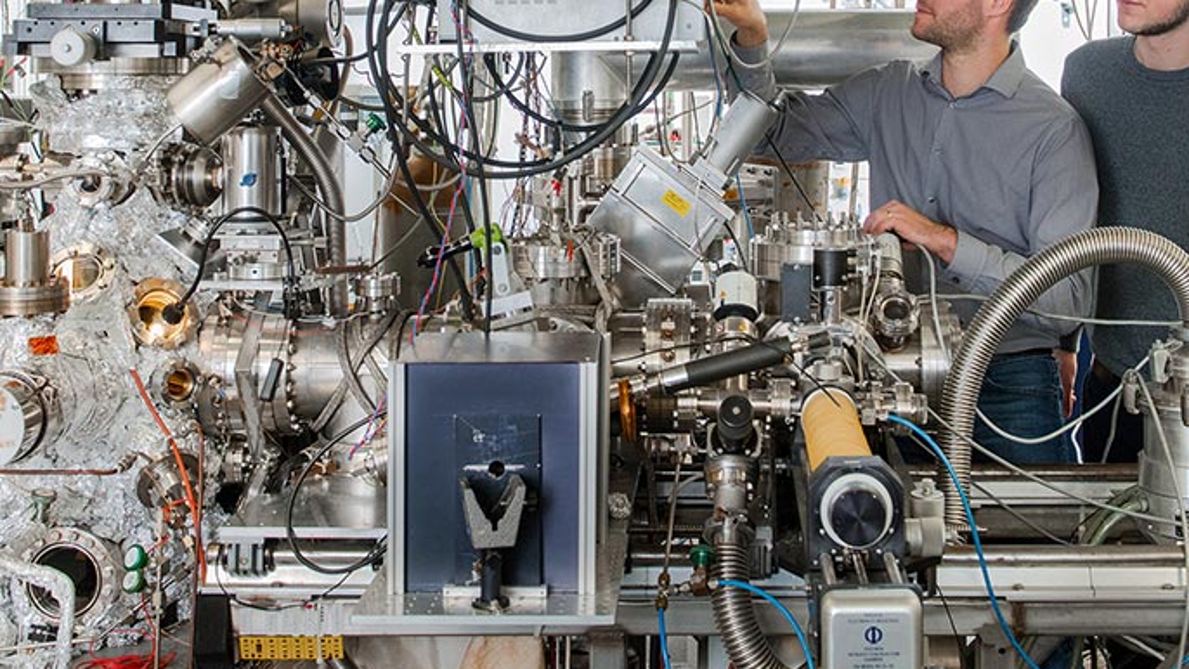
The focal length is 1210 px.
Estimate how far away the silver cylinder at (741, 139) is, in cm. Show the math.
Endpoints: (762, 99), (711, 169)
Real size ≈ 16.8 cm
Size in pixels = √((762 - 711)² + (169 - 99)²) = 87 px
Distance = focal length × real size / size in pixels = 1210 × 16.8 / 87 = 233.7 cm
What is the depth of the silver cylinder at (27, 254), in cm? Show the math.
Endpoints: (26, 228), (26, 287)
Real size ≈ 7.9 cm
Size in pixels = 287 - 228 = 59 px
Distance = focal length × real size / size in pixels = 1210 × 7.9 / 59 = 162.0 cm
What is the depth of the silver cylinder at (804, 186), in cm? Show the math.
Endpoints: (804, 163), (804, 217)
Real size ≈ 17.6 cm
Size in pixels = 217 - 163 = 54 px
Distance = focal length × real size / size in pixels = 1210 × 17.6 / 54 = 394.4 cm
